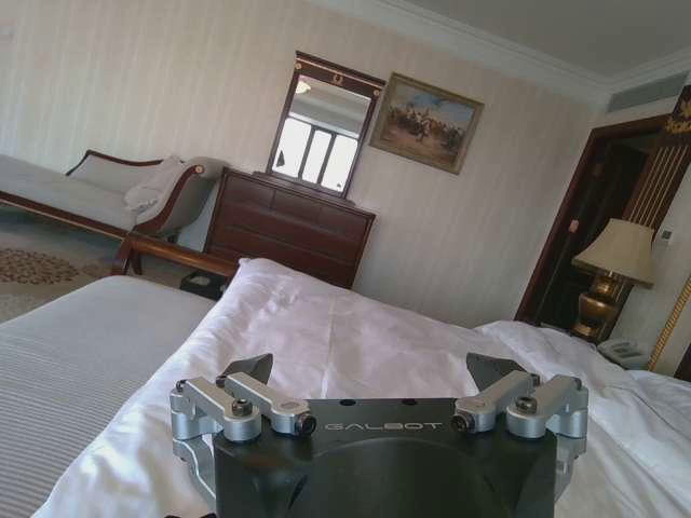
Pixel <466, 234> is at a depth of 3.71 m.
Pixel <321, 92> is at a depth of 3.40 m.
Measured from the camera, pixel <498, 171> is 3.61 m away.
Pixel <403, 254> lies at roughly 3.72 m from the camera.
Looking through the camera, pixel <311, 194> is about 3.14 m away.
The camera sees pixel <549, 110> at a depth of 3.53 m.
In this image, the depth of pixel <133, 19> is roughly 3.28 m.
